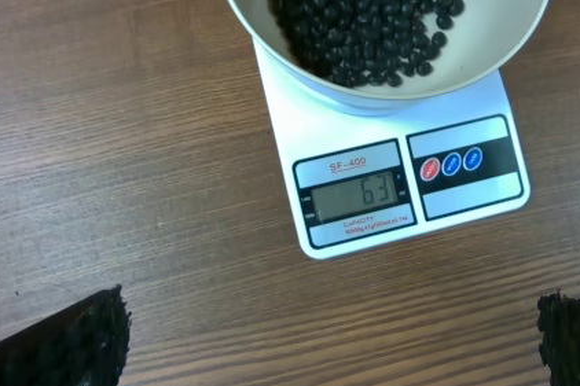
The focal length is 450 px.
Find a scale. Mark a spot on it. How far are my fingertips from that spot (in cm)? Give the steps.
Where the fingertips would meet: pixel (341, 318), depth ≈ 9.5 cm
Scale: pixel (413, 172), depth ≈ 28.0 cm
Forward = object depth - fingertip depth = 28.0 - 9.5 = 18.5 cm
Right of the fingertips ≈ 4.3 cm
Down from the fingertips ≈ -2.6 cm
Straight-line distance = √(forward² + right² + down²) = √(18.5² + 4.3² + (-2.6)²) = 19.2 cm
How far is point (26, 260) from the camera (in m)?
0.273
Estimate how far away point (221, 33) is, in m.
0.308
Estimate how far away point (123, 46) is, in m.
0.301
